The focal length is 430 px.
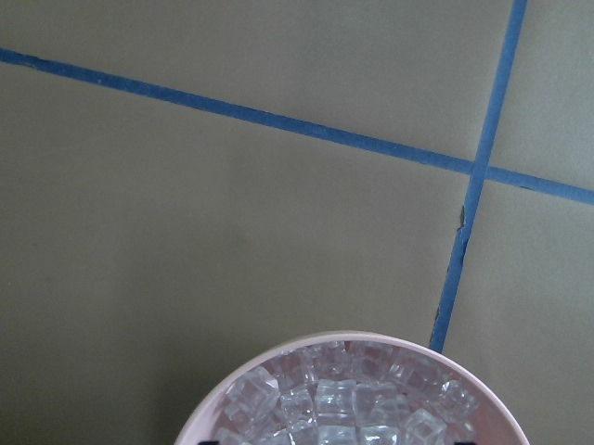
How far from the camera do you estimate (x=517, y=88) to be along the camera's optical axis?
0.32 m

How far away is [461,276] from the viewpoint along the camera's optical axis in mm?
318

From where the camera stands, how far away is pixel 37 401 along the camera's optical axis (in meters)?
0.32

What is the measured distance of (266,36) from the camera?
321 millimetres

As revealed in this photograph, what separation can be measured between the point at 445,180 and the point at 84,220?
0.27m

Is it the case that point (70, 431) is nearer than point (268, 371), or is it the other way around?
point (268, 371)

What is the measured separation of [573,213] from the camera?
0.32 m

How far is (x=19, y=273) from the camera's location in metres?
0.32

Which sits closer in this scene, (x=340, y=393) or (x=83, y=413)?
(x=340, y=393)

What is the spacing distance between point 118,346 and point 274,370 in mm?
131

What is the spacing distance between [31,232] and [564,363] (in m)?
0.41

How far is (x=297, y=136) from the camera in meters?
0.32

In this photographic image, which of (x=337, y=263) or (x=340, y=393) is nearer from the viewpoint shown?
(x=340, y=393)

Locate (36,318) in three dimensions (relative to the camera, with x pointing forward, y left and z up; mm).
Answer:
(322, 196, -73)

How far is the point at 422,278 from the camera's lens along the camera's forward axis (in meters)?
0.32

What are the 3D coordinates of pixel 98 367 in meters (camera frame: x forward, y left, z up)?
(0.321, 0.149, -0.110)

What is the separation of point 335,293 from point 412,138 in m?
0.13

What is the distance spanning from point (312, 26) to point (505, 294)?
245 millimetres

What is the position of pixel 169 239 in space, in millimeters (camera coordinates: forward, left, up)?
(321, 96, -14)

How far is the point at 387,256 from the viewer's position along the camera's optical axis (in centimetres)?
31.8

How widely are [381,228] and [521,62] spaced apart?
16.1 centimetres
